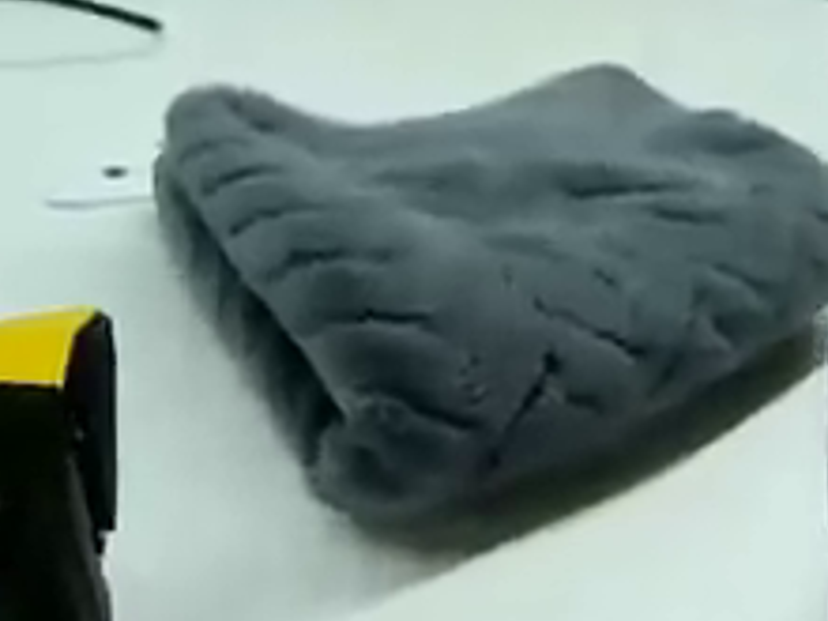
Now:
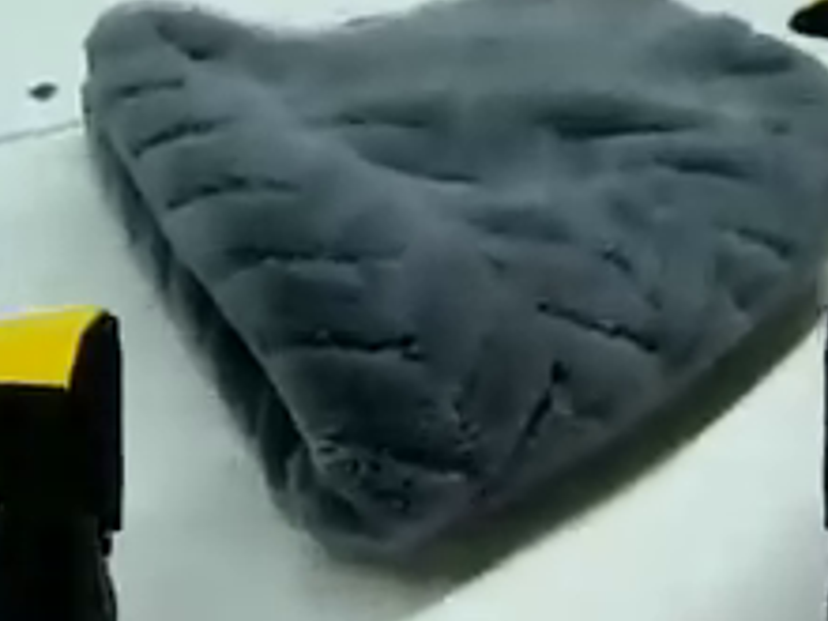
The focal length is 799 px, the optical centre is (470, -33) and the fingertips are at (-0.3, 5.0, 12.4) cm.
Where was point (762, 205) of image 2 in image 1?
[738, 247]
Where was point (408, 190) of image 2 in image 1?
[433, 220]
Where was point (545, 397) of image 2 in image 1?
[540, 380]
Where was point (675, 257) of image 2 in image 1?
[658, 281]
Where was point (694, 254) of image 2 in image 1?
[675, 280]
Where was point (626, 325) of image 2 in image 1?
[614, 330]
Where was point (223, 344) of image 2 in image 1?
[272, 349]
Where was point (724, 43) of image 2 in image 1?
[713, 129]
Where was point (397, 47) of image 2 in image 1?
[429, 132]
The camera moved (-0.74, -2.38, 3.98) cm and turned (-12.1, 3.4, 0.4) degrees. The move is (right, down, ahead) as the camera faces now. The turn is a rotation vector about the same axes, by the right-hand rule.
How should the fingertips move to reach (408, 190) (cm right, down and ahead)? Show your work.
In image 1: (433, 220)
Lens distortion: small
Without the rotation = (433, 220) rotated by (12.1, -3.4, -0.4) degrees = (389, 45)
Parallax in y = 45 - 190 = -145 px
Pixels from centre = 45 - (-33) = 78 px
Depth = (focal length · move down - pixels from centre · move ahead) / parallax = (799 · (-2.38) - 78 · 3.98) / (-145) = (-1901.62 - 310.44) / (-145) = -2212.06 / (-145) = 15.3 cm
Right of the camera ≈ -1.2 cm
Down from the camera ≈ 4.4 cm
Offset = (right, down, depth) - fingertips = (-1.2, 4.4, 15.3) - (-0.3, 5.0, 12.4) = (-0.9, -0.6, 2.9) cm
Would the fingertips close on that exact spot? no
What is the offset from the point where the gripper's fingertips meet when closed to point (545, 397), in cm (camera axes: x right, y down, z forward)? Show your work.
In image 1: (540, 380)
Lens distortion: large, but it mostly cancels out here
Without the rotation = (540, 380) rotated by (12.1, -3.4, -0.4) degrees = (491, 183)
Parallax in y = 183 - 397 = -214 px
Pixels from centre = 183 - (-33) = 216 px
Depth = (focal length · move down - pixels from centre · move ahead) / parallax = (799 · (-2.38) - 216 · 3.98) / (-214) = (-1901.62 - 859.68) / (-214) = -2761.3 / (-214) = 12.9 cm
Right of the camera ≈ 1.4 cm
Down from the camera ≈ 7.8 cm
Offset = (right, down, depth) - fingertips = (1.4, 7.8, 12.9) - (-0.3, 5.0, 12.4) = (1.7, 2.8, 0.5) cm
Would the fingertips close on that exact spot? no
